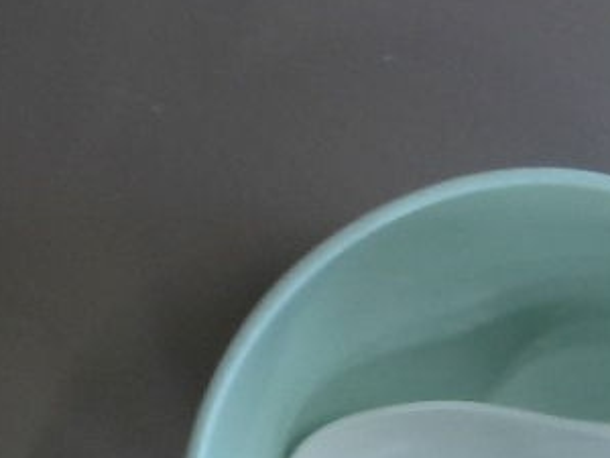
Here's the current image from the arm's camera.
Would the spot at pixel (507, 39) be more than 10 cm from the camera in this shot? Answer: Yep.
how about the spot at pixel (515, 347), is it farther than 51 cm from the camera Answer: Nope.
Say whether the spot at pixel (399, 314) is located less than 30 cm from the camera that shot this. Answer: Yep.
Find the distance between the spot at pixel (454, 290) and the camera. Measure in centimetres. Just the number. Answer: 22.1
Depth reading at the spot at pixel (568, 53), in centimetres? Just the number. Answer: 23.8
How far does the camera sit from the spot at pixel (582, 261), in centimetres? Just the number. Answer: 22.0
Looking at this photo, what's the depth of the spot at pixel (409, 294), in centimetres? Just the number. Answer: 21.9
